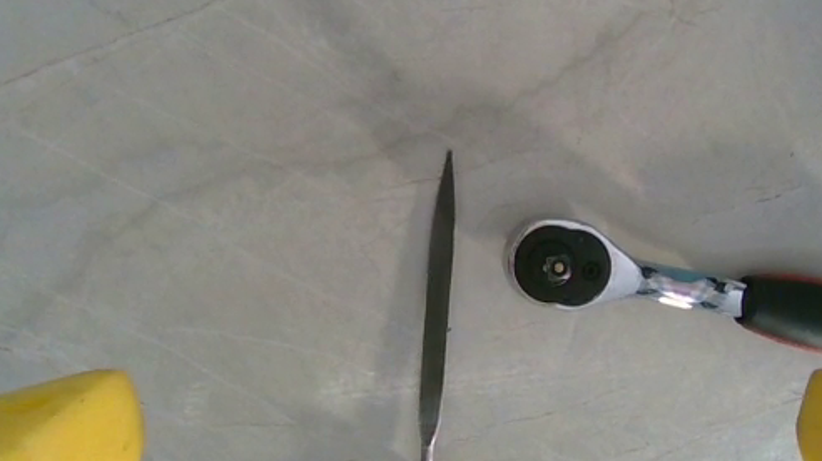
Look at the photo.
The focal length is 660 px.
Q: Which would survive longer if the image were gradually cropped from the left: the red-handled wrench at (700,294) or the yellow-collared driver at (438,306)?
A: the red-handled wrench
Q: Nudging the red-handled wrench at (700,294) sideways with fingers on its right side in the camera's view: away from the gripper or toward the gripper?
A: toward the gripper
